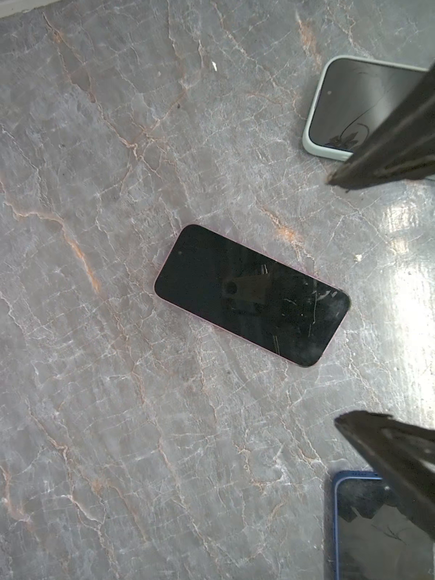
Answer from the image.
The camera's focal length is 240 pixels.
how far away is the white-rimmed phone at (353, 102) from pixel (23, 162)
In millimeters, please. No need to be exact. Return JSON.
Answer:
{"result_mm": 279}
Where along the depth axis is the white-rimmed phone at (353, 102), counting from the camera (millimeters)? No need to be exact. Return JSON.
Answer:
{"result_mm": 207}
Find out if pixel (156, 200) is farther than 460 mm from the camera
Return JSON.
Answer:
{"result": false}
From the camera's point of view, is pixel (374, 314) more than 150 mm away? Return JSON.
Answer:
{"result": true}
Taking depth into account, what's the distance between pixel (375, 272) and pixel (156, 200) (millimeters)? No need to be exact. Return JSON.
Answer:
{"result_mm": 187}
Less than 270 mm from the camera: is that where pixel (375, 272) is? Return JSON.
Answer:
{"result": true}
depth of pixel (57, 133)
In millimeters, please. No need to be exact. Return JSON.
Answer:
{"result_mm": 233}
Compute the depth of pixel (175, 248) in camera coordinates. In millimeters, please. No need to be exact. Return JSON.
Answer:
{"result_mm": 211}
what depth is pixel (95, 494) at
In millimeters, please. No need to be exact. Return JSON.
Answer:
{"result_mm": 221}
